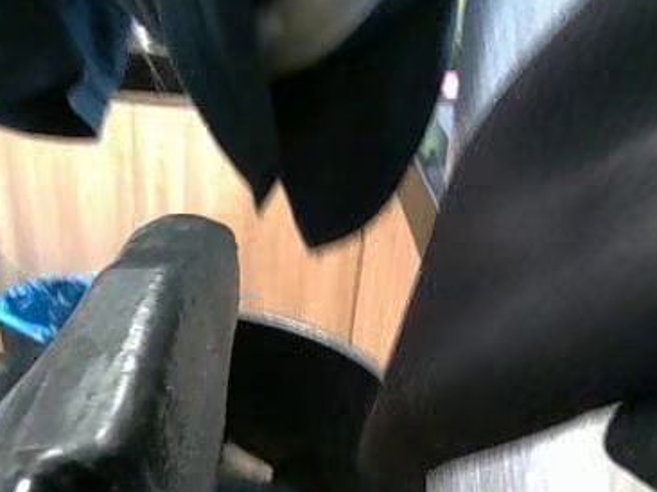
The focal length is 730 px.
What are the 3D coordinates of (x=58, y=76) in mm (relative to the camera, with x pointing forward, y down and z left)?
(566, -129, 205)

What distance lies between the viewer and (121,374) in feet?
0.208

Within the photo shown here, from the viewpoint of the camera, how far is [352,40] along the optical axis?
363 millimetres

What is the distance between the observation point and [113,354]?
2.55 inches

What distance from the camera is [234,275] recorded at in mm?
94

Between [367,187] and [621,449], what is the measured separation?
0.325 m

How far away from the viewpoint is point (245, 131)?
0.340 m

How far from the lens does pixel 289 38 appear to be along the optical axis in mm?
362

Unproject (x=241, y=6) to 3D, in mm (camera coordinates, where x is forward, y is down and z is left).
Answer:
(318, -104, 37)

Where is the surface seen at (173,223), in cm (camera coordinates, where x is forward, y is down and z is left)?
(9.2, -0.3, 1.9)

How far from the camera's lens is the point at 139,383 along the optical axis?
6.3 centimetres

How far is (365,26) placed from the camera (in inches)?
14.04

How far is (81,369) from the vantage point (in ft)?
0.211
